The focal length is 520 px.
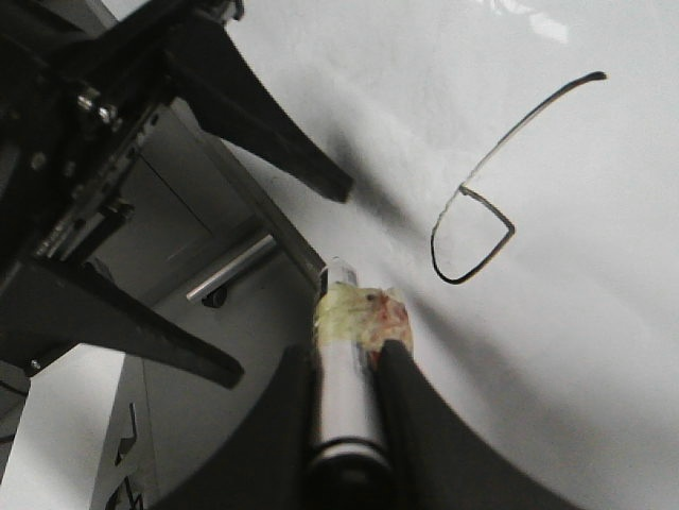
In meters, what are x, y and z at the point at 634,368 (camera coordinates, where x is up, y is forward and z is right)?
(-0.046, 0.193, 0.107)

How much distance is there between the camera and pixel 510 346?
0.234m

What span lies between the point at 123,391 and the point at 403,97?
0.402 m

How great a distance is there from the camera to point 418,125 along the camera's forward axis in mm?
260

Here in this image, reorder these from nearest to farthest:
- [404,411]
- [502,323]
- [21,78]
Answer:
[404,411], [21,78], [502,323]

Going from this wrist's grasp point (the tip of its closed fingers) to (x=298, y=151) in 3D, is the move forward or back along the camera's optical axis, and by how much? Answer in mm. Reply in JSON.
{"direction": "forward", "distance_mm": 74}

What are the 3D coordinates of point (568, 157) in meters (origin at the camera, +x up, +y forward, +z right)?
(0.033, 0.202, 0.087)

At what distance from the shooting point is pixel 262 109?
18.7 cm

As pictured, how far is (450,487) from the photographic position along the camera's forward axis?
0.064m

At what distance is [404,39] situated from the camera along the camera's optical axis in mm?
260

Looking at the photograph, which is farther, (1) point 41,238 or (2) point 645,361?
(2) point 645,361

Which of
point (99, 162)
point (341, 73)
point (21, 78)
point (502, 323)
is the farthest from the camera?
point (341, 73)

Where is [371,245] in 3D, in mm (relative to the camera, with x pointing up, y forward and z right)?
(-1, 298, 16)

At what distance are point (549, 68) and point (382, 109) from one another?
0.095 m

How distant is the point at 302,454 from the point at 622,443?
6.65 inches

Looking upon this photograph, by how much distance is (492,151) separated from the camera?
0.228 m

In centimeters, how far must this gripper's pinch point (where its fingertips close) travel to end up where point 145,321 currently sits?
8.4

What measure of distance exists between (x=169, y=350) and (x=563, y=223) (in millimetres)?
155

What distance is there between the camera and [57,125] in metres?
0.154

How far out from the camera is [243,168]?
1.318ft

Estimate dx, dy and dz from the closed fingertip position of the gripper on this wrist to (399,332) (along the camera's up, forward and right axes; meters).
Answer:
(0.011, 0.005, 0.012)

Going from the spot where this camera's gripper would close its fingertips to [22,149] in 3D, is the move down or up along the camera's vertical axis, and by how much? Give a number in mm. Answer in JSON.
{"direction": "up", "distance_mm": 58}

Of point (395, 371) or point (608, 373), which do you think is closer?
point (395, 371)

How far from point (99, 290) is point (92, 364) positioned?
376 millimetres

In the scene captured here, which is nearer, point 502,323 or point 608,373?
point 608,373

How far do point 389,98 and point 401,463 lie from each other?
0.737 ft

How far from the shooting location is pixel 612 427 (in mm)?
202
